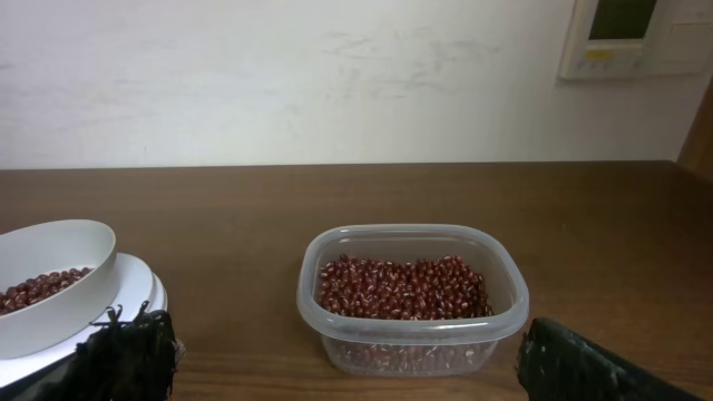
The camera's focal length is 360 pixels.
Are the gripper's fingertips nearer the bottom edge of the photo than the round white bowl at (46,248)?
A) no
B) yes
B
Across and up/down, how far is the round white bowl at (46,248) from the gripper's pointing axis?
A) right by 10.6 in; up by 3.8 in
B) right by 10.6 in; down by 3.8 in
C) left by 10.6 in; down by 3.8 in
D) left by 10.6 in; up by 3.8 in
C
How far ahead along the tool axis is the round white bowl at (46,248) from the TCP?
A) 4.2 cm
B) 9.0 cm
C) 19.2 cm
C
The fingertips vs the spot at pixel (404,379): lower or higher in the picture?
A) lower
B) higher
B
